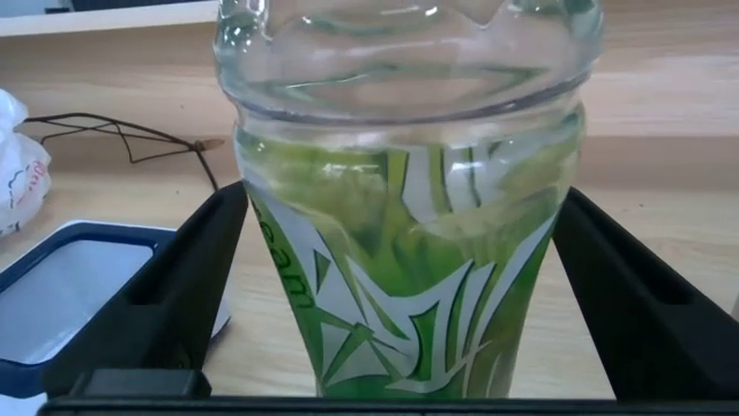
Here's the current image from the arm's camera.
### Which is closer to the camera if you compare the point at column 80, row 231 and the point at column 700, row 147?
point at column 80, row 231

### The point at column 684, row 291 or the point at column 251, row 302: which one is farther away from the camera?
point at column 251, row 302

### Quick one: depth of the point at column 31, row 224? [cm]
38.3

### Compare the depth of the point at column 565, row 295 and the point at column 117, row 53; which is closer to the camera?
point at column 565, row 295

